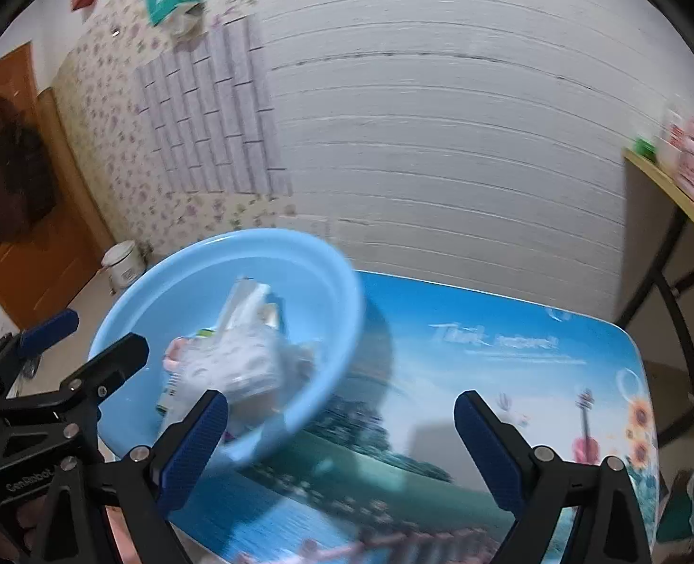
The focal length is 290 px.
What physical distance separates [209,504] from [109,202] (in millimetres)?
1907

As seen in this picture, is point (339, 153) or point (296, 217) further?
point (296, 217)

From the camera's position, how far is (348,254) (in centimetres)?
95.1

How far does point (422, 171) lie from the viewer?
674 millimetres

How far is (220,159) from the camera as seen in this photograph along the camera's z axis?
862 mm

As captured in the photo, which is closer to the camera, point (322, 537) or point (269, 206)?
point (322, 537)

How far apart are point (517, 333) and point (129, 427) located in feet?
1.304

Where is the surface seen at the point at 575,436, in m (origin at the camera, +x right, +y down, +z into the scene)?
(0.222, 0.140, 0.182)

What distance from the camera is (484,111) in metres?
0.511

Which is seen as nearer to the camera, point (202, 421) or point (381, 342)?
point (202, 421)

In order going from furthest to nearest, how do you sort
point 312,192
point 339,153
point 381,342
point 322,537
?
point 312,192, point 339,153, point 381,342, point 322,537

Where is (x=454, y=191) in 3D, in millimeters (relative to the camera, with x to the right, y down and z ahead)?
(270, -233, 673)

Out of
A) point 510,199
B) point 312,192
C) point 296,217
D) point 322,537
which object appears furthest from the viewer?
point 296,217

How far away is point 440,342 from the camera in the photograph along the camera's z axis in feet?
0.952

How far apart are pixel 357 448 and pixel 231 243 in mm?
248

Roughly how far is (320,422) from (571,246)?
0.767 meters

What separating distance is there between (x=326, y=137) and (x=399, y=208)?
27.8cm

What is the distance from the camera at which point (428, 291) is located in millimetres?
351

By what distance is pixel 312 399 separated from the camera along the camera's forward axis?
149 millimetres

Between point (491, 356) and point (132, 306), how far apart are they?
384 mm

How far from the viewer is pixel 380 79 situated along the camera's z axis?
1.803 ft

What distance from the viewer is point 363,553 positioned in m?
0.140

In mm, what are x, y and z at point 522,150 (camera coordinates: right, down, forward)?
(399, -312, 527)
